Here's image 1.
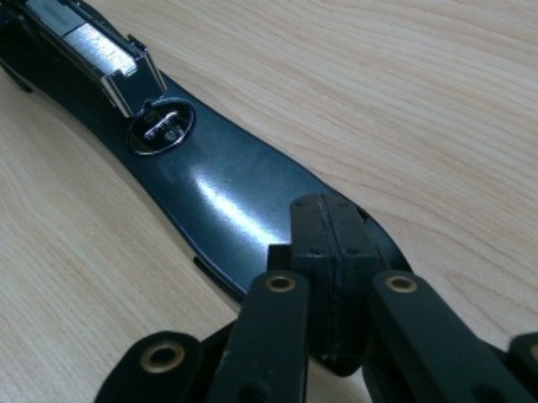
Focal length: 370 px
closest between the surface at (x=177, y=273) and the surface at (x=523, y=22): The surface at (x=177, y=273)
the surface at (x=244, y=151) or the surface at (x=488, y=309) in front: The surface at (x=488, y=309)
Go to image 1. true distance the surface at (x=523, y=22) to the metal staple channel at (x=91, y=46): 0.191 m
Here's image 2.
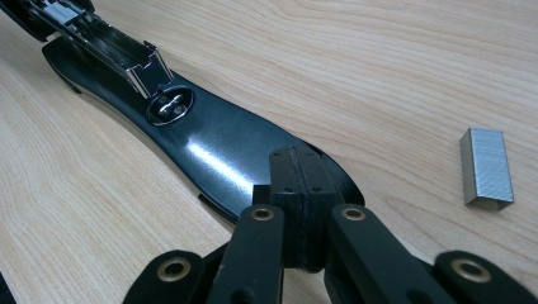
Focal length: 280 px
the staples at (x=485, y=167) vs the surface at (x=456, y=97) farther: The surface at (x=456, y=97)
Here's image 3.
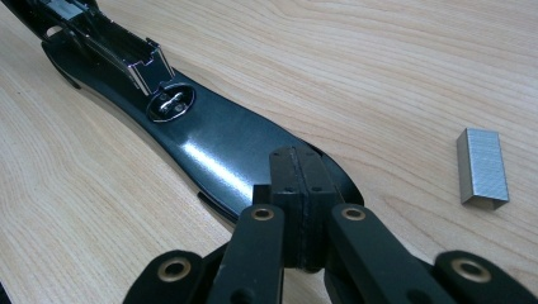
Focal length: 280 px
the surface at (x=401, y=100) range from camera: 0.151 m
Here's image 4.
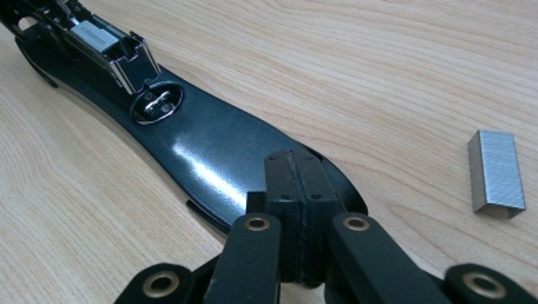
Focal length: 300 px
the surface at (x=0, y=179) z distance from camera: 0.151 m
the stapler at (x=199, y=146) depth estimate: 0.132 m
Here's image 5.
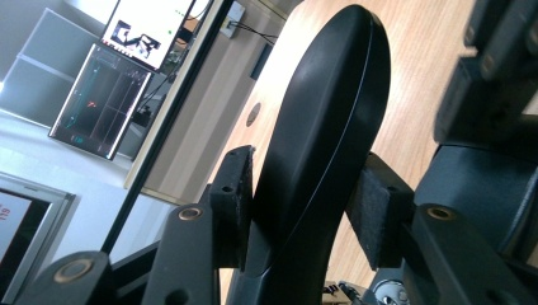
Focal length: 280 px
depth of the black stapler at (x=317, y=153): 0.077 m
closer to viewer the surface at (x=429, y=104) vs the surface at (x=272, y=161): The surface at (x=272, y=161)
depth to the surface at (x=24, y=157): 1.219 m
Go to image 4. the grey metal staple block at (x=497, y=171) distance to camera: 0.117 m
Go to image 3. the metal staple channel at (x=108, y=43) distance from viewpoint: 0.139 m
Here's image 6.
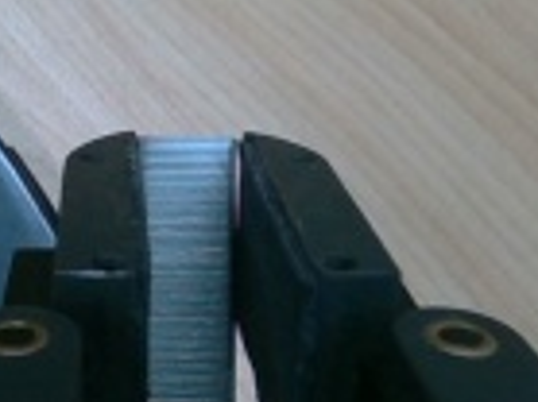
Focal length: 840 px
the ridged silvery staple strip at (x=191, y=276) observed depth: 0.107 m
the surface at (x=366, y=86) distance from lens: 0.236 m
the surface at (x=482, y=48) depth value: 0.247 m
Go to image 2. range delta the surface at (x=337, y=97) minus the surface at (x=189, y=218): 0.028 m
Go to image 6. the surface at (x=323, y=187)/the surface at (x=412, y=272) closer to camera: The surface at (x=323, y=187)
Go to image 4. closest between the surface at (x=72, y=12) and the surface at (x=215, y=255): The surface at (x=215, y=255)
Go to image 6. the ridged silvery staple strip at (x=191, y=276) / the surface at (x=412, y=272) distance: 0.121 m
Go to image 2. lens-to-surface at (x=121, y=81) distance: 0.160 m
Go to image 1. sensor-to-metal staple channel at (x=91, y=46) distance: 0.127 m
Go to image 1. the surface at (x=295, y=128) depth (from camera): 0.156 m
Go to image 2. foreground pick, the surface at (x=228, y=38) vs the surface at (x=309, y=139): The surface at (x=309, y=139)
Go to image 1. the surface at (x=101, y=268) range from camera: 0.137 m
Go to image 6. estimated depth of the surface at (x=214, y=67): 0.231 m
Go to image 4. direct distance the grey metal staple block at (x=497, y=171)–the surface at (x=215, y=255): 0.115 m
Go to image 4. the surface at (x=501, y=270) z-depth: 0.106 m
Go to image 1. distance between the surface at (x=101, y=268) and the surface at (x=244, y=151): 0.067 m
